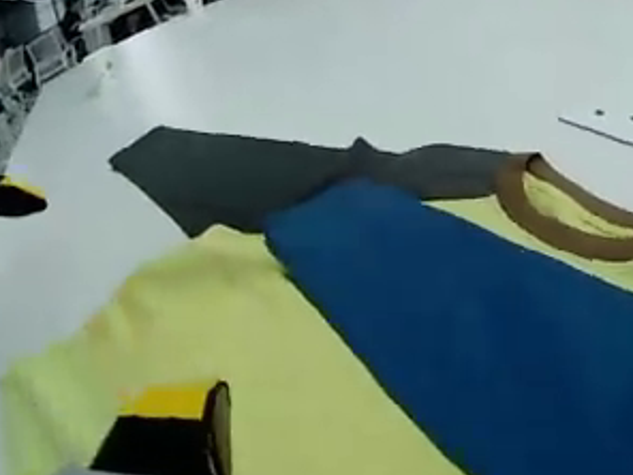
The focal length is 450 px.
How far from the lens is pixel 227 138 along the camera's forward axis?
455mm

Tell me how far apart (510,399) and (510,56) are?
16.62 inches

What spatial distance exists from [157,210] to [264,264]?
0.16m

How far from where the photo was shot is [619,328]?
16.9 centimetres

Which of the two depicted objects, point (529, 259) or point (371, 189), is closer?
point (529, 259)

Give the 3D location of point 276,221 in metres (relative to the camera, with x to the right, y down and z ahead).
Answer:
(-0.026, -0.010, 0.290)

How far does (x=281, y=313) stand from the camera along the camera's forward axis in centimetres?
24.5

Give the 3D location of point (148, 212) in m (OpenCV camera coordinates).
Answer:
(-0.151, -0.017, 0.382)

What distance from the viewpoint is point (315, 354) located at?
0.22 meters

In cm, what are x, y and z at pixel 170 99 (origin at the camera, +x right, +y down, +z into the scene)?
(-22.6, -18.6, 61.9)

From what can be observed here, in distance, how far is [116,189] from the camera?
1.438ft

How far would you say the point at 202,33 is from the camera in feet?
3.27

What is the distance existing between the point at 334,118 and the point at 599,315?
31.0 centimetres

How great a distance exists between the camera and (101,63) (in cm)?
82.3

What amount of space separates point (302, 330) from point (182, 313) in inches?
3.29

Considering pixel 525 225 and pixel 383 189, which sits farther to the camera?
pixel 383 189

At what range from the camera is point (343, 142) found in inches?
15.14

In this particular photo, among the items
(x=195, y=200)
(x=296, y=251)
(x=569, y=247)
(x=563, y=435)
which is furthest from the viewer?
(x=195, y=200)

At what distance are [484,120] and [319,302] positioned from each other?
0.22 m

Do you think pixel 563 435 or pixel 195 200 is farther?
pixel 195 200

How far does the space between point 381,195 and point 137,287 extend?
0.593 ft

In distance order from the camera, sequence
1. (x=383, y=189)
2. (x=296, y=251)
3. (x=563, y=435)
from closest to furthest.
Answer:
(x=563, y=435) → (x=296, y=251) → (x=383, y=189)

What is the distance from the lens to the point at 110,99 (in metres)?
0.74
